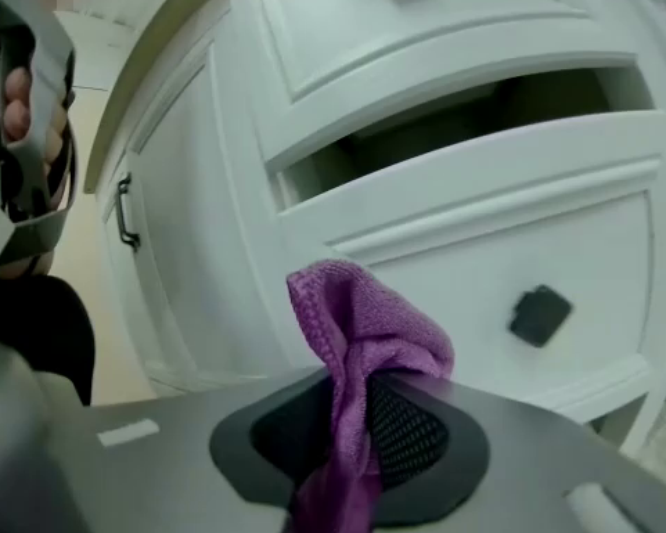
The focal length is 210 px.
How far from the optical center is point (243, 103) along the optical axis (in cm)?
13.9

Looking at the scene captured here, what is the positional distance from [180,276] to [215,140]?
171 mm

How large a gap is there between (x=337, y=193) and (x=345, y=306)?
6.9 centimetres

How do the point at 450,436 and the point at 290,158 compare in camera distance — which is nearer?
the point at 450,436

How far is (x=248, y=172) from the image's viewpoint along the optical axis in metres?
0.151

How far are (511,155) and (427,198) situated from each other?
0.050m

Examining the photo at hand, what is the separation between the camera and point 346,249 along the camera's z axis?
13.0cm

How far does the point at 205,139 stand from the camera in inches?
6.85

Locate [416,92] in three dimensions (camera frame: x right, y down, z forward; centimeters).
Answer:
(4.3, -9.6, 8.9)

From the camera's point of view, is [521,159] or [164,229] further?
[164,229]

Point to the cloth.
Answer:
(360, 337)

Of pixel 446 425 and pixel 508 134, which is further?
pixel 508 134

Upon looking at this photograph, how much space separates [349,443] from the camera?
0.285ft

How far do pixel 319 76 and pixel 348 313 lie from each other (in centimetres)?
14.4

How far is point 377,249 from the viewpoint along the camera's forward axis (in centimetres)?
12.3

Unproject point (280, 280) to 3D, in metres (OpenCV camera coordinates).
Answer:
(-0.041, 0.011, 0.161)

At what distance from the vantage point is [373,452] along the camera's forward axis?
8.8cm

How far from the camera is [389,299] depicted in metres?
0.093
